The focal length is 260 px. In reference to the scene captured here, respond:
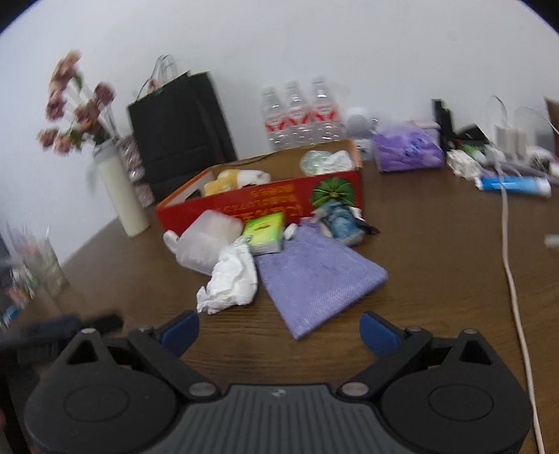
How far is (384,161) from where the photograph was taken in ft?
1.477

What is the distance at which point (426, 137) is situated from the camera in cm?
42.4

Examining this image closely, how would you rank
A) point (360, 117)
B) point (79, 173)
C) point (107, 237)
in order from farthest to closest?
point (79, 173) > point (107, 237) > point (360, 117)

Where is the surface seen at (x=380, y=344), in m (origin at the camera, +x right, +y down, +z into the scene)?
(0.045, 0.041, 0.104)

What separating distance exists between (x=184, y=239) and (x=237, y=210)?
0.096 meters

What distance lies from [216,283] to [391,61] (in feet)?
2.123

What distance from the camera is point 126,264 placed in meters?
0.415

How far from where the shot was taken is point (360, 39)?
1.504 ft

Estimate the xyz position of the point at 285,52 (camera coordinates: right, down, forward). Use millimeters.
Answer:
(15, -503, 517)

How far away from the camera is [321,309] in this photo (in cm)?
20.7

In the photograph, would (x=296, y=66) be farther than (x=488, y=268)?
Yes

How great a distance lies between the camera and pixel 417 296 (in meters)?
0.203

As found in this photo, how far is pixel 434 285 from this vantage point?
20.6cm

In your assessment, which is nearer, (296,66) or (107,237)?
(296,66)

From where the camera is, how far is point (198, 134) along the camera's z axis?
571mm

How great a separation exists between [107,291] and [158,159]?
1.426 feet

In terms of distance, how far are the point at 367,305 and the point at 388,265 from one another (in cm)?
5.9

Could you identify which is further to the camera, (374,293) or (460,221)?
(460,221)

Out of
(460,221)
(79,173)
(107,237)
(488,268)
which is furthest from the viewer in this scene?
(79,173)

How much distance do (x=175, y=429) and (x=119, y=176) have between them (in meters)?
0.578

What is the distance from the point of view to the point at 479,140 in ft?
1.501

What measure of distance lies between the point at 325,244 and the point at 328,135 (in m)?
0.421

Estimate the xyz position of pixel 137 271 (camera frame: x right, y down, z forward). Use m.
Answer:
(-0.233, 0.032, 0.379)
